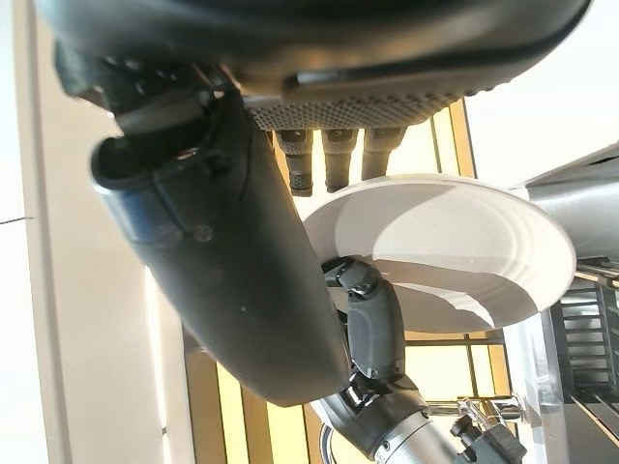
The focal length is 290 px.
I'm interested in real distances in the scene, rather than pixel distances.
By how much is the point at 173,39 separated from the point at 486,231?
9.02 inches

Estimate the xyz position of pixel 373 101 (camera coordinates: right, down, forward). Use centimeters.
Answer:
(1.5, -3.2, 6.7)

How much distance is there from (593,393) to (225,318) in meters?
0.618

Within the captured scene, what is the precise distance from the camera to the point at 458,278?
253 millimetres

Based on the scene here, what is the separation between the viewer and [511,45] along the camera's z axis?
1.89 inches

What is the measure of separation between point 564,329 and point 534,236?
387 mm

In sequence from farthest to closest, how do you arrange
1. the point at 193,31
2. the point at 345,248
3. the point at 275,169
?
1. the point at 345,248
2. the point at 275,169
3. the point at 193,31

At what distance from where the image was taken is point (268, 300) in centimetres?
7.2

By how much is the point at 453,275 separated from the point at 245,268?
0.765ft

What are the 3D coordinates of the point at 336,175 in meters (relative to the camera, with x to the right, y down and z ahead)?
(0.015, -0.038, 0.168)

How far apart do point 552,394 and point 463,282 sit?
1.303 ft

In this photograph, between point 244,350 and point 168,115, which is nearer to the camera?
point 168,115

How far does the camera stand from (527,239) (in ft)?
0.673

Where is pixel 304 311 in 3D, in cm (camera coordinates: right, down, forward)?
(-0.1, 1.9, 7.8)

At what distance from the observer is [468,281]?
252 mm

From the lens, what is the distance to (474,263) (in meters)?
0.240

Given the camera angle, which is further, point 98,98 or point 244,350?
point 244,350

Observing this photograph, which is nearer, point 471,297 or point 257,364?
point 257,364

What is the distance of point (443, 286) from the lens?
265mm

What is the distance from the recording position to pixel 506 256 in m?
0.227

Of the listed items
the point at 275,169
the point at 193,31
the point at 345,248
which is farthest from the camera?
the point at 345,248

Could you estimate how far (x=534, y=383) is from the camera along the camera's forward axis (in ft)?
1.599
